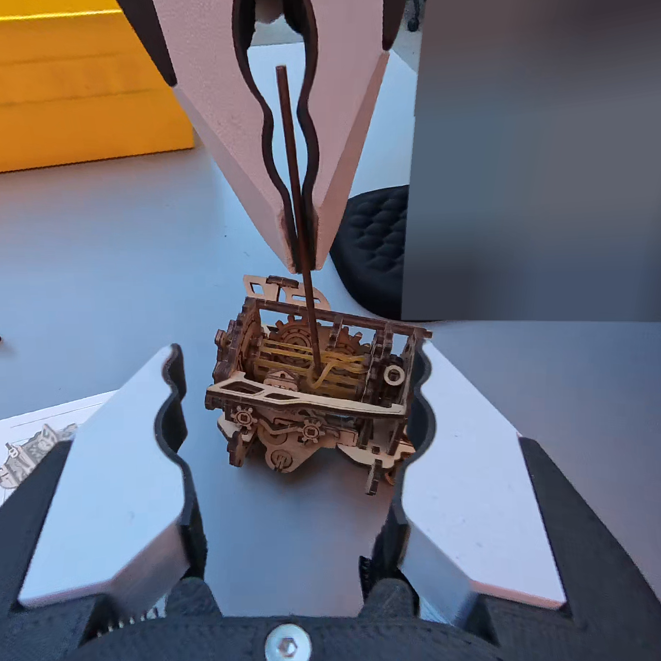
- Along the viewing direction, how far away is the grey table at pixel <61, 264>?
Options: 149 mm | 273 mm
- 273 mm
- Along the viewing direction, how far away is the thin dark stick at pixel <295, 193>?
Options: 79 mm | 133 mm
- 133 mm
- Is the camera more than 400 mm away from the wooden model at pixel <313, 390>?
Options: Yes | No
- No
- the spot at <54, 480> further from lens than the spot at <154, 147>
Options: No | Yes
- No
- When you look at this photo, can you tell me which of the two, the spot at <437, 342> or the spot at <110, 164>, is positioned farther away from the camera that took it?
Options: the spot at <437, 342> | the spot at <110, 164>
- the spot at <110, 164>
